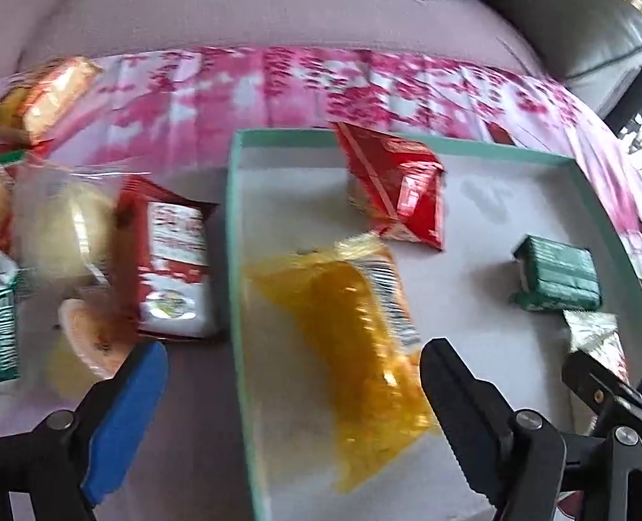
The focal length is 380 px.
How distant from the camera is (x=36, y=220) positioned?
144mm

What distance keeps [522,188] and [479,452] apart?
268mm

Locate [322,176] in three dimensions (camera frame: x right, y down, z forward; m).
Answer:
(0.001, -0.054, 0.241)

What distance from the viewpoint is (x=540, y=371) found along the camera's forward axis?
0.665 ft

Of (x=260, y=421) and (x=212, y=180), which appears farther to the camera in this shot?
(x=212, y=180)

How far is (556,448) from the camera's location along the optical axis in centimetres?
6.2

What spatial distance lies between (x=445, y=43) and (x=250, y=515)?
0.50 meters

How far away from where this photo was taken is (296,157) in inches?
9.17

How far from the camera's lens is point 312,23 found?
35.7cm

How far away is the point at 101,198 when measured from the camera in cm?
16.1

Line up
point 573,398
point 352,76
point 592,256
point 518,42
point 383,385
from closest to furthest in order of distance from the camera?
1. point 383,385
2. point 573,398
3. point 592,256
4. point 352,76
5. point 518,42

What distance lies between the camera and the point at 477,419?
76 millimetres

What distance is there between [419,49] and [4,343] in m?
0.46

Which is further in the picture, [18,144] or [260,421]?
[18,144]

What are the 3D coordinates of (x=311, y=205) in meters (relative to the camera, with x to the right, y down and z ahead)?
(-0.006, -0.033, 0.228)

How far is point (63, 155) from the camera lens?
0.698 ft

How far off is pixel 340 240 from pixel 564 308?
0.16 meters

